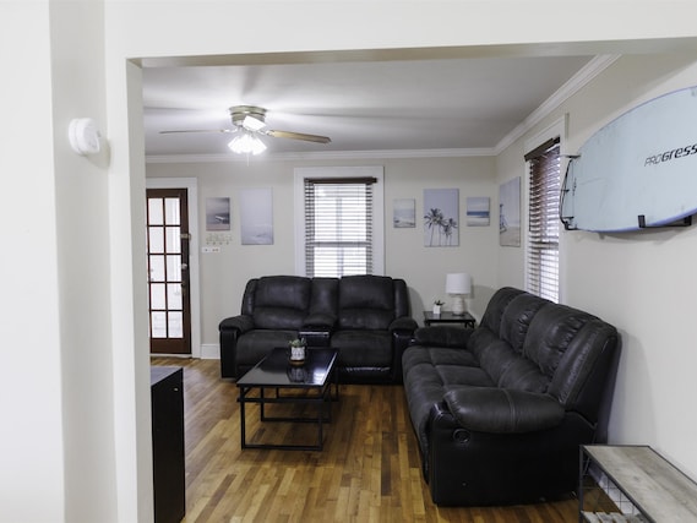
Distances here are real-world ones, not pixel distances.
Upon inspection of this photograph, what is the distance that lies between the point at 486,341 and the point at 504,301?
1.16 feet

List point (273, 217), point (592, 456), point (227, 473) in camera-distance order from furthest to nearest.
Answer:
point (273, 217) → point (227, 473) → point (592, 456)

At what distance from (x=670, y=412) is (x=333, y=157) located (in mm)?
4057

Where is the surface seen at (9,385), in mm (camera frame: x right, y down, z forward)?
(-968, 353, 1348)

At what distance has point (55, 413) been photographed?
4.43 ft

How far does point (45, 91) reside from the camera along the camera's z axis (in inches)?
51.4

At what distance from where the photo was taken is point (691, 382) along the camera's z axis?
6.23 feet

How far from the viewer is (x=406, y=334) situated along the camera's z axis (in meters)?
4.49

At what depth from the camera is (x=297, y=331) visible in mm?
4877

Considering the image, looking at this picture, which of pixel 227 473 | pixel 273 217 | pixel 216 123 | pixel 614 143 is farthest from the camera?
pixel 273 217

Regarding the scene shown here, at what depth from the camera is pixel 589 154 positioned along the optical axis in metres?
2.62

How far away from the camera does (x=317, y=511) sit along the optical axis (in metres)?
2.46

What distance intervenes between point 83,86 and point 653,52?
185cm

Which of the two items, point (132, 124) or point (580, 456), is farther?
point (580, 456)

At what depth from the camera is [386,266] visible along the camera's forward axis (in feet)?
17.8

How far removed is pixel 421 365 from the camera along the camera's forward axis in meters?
3.55

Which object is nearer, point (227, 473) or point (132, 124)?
point (132, 124)

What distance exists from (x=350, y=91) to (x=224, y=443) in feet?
8.35

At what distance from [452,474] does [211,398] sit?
255 cm

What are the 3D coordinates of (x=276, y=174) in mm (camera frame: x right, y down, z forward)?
(-829, -997, 5452)

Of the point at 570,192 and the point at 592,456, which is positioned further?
the point at 570,192

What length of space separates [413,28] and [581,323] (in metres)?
1.78

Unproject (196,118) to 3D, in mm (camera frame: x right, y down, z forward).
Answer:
(-1212, -1143, 3785)
